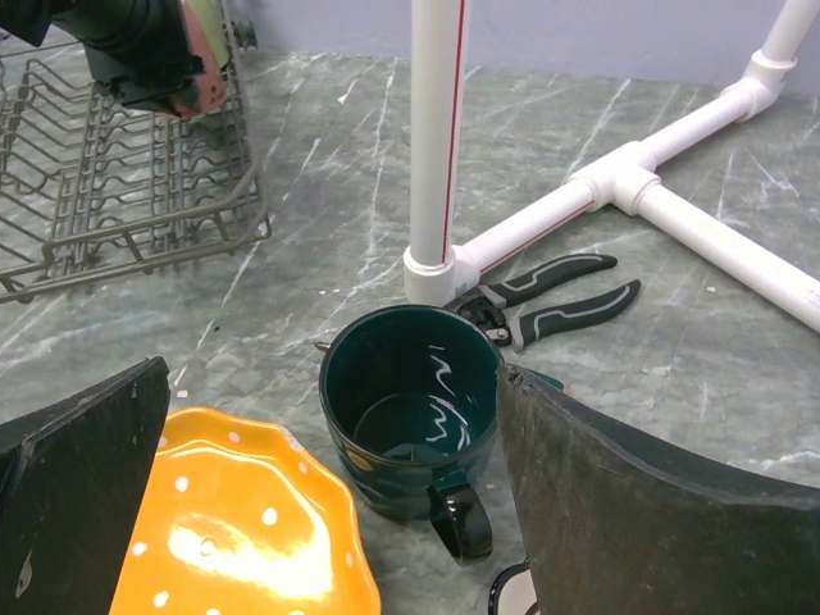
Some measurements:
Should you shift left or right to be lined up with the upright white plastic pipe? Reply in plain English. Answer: Pretty sure it's right.
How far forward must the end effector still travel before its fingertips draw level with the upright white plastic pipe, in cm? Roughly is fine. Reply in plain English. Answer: The upright white plastic pipe is 16 cm ahead.
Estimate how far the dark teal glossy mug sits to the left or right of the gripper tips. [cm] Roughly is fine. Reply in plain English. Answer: Maybe 4 cm to the right.
